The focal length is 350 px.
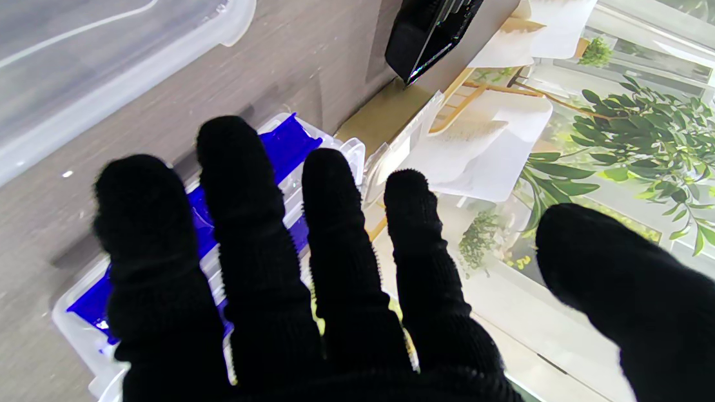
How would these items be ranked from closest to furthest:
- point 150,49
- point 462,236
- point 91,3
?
point 91,3, point 150,49, point 462,236

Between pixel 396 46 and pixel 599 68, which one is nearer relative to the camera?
pixel 396 46

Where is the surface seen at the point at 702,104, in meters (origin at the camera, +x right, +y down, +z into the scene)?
(0.714, -0.201, 0.716)

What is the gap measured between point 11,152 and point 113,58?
47 millimetres

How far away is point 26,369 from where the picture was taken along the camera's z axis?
19.2 cm

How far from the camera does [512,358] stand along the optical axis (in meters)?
0.447

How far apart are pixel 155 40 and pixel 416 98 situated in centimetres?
30.9

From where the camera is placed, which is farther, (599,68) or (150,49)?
(599,68)

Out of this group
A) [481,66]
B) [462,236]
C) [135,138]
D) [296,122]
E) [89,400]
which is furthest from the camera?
[481,66]

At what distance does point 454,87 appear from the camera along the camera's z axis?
0.744 meters

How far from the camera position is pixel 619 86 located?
0.751 metres

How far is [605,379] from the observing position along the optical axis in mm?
434

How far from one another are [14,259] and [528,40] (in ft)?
3.272

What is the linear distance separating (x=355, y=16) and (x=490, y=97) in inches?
21.27

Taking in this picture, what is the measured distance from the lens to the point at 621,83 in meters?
0.758

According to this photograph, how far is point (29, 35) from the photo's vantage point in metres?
0.107

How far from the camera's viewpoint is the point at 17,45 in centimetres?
10.6

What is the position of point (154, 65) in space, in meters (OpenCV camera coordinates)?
(-0.081, -0.054, 0.138)

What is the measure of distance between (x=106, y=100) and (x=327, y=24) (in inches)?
6.41

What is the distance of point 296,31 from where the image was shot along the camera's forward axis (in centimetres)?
22.0

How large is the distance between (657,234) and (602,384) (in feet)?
0.832

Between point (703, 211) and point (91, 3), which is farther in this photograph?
point (703, 211)

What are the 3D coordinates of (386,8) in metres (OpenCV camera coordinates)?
(0.026, -0.172, 0.307)
